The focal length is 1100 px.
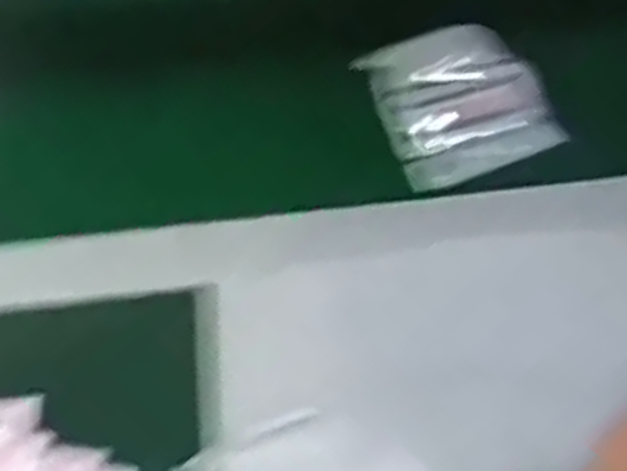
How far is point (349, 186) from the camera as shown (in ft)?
3.325

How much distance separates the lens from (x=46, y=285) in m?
0.723

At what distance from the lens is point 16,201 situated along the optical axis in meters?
1.104

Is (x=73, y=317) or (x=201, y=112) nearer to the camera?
(x=73, y=317)

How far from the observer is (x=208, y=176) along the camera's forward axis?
1.064 metres

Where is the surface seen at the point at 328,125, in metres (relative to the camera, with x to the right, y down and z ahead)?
(0.014, -0.098, 0.978)

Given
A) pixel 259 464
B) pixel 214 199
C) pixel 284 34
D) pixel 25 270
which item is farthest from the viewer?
pixel 214 199

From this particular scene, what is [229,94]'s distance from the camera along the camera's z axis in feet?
3.276

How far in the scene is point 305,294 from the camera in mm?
645

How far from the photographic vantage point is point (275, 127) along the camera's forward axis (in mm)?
1003

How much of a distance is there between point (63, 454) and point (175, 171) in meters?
0.488

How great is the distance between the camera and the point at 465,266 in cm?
66.4

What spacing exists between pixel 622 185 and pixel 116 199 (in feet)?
1.857

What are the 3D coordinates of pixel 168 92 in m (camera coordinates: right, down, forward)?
(-0.133, -0.131, 1.026)

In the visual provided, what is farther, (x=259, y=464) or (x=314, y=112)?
(x=314, y=112)

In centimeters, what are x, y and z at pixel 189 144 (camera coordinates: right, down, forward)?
(-11.6, -8.5, 104.9)

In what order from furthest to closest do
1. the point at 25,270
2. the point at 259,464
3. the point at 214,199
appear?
the point at 214,199 → the point at 25,270 → the point at 259,464

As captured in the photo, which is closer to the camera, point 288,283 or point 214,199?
point 288,283

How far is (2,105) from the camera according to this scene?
1.066 meters

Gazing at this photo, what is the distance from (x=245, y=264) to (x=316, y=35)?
329 millimetres

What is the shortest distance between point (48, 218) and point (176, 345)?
42.3 cm

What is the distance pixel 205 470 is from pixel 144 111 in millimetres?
514
